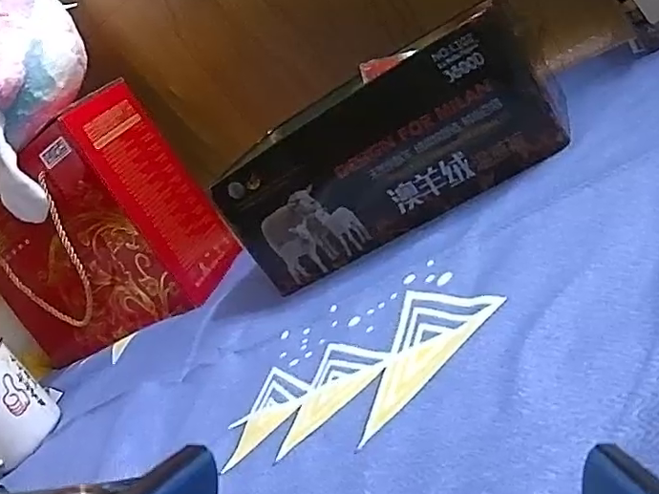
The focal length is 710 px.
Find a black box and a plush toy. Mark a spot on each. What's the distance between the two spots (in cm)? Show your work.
Black box: at (460, 115), depth: about 32.3 cm
Plush toy: at (20, 54), depth: about 49.6 cm
Offset across the image: about 35.6 cm
Depth offset = 49.6 - 32.3 = 17.3 cm
Total distance = sqrt(offset across the image^2 + depth offset^2) = sqrt(35.6^2 + 17.3^2) = 39.6 cm
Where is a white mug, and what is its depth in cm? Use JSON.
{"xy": [4, 413], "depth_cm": 49.1}
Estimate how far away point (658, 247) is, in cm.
21.6
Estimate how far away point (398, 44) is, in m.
0.501
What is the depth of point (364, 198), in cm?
35.2
